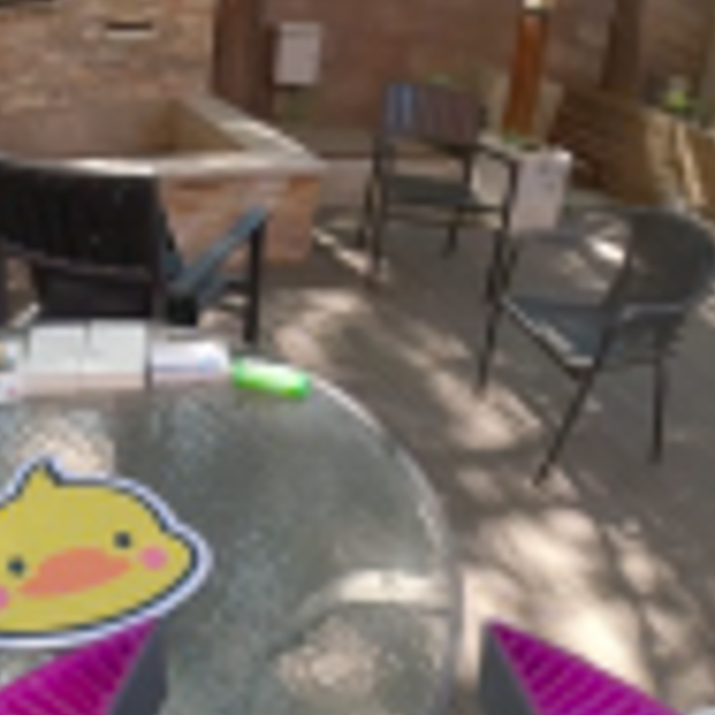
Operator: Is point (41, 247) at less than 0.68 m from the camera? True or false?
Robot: False.
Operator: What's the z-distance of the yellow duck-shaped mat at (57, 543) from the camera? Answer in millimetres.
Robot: Around 551 mm.
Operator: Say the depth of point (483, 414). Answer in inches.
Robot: Around 86.1 in.
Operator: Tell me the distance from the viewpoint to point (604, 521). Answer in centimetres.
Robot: Around 181.3 cm.
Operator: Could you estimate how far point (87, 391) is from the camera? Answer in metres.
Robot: Around 0.759 m.
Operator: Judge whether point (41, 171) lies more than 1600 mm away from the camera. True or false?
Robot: False.
